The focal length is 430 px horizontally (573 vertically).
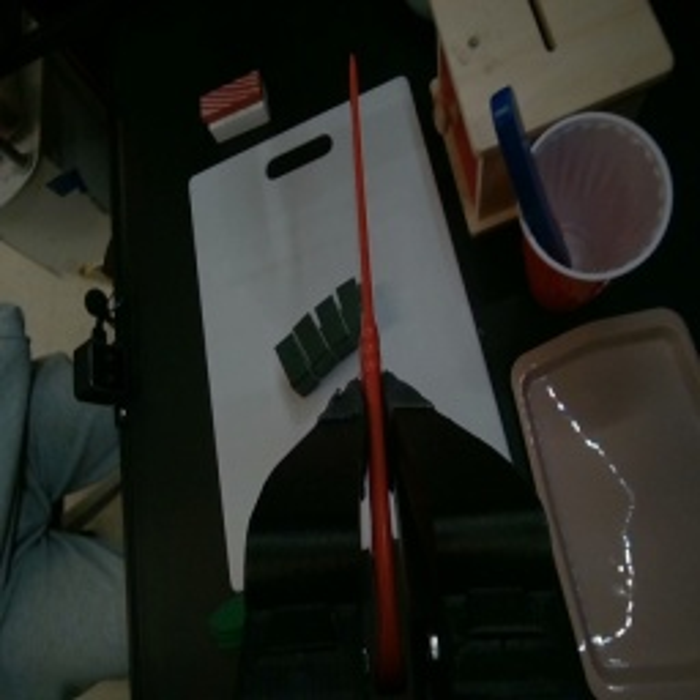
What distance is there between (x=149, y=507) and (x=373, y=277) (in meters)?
0.29

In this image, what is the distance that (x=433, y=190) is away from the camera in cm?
45.0

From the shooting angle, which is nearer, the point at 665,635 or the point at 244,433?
the point at 665,635

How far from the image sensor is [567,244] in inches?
15.91

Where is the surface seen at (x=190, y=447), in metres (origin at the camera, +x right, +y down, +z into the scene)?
(-0.171, 0.076, 0.449)

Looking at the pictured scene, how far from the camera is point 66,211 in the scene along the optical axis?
3.333 feet

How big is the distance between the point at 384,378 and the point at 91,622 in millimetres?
666

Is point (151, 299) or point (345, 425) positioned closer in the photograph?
point (345, 425)

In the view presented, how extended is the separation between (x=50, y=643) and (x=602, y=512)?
0.70 meters

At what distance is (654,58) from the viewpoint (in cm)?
31.7

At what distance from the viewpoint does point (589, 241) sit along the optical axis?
1.271 ft

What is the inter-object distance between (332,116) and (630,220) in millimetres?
321

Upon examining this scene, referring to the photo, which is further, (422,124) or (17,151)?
(17,151)

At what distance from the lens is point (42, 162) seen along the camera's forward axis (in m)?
0.90

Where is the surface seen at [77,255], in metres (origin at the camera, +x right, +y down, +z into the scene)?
(-0.732, -0.190, 1.129)

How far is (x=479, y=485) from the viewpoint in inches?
3.13

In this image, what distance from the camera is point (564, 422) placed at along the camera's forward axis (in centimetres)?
37.1

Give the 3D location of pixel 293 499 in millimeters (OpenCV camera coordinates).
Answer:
(-11, 21, 80)

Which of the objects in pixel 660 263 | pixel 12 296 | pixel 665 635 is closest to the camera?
pixel 665 635

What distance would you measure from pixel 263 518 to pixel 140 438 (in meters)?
0.45

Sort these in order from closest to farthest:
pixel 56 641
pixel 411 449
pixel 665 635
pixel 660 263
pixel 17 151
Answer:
pixel 411 449
pixel 665 635
pixel 660 263
pixel 56 641
pixel 17 151

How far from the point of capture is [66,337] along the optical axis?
45.54 inches

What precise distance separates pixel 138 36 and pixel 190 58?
0.347ft
